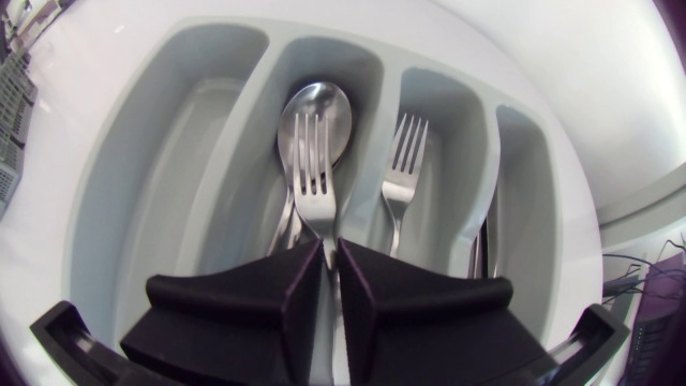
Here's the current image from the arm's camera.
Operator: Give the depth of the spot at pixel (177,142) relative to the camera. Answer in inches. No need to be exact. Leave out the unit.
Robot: 6
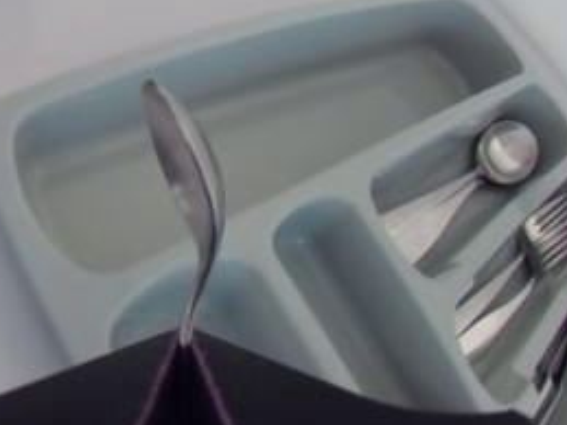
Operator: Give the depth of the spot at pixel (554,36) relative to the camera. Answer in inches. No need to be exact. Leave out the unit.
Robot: 21
